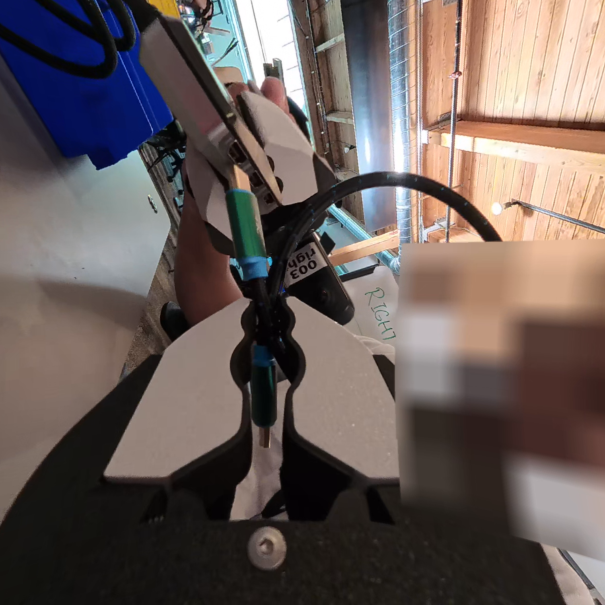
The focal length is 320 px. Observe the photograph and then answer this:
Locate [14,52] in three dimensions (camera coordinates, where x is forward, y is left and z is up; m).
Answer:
(0.284, 0.263, 0.224)

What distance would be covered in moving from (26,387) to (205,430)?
0.646 ft

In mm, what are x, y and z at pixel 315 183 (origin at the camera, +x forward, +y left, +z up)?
(217, -7, 75)

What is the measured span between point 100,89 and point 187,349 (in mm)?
344

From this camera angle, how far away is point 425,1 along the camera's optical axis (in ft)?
11.321

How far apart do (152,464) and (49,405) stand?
0.670 feet

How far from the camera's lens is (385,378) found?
0.288ft

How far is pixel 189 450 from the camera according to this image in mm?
63

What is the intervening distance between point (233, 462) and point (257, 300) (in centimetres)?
7.0

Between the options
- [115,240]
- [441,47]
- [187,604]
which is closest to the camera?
[187,604]

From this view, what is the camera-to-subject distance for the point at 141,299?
1.333 feet

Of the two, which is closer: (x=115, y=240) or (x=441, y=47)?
(x=115, y=240)

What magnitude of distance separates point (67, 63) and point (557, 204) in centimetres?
381.1

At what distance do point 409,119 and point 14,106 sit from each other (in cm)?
406.9

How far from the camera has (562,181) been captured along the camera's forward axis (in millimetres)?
3028

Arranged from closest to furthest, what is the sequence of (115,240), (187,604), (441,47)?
(187,604) < (115,240) < (441,47)

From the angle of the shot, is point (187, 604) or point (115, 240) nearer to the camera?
point (187, 604)

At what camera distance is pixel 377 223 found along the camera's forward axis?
4.897m

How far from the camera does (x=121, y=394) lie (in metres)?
0.075

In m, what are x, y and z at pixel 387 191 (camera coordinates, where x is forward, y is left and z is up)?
(4.696, -1.129, 1.475)

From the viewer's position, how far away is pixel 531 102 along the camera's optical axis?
314.6 centimetres

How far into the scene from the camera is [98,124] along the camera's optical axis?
320 mm
